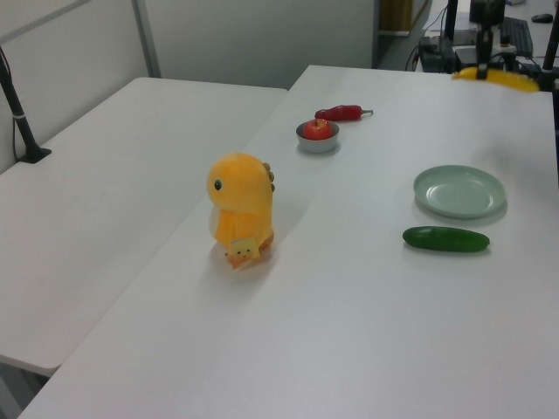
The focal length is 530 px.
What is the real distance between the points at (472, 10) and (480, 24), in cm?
3.7
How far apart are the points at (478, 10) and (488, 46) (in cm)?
8.5
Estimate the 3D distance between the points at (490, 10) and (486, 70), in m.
0.135
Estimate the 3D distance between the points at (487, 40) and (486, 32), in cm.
3.0
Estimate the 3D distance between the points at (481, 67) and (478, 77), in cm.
2.4
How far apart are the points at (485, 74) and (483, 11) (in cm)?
14.1
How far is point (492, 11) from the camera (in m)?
1.175
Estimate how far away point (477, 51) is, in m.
1.228
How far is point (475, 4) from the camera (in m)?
1.187
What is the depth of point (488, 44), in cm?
117.8
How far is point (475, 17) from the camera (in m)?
1.197
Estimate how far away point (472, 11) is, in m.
1.202
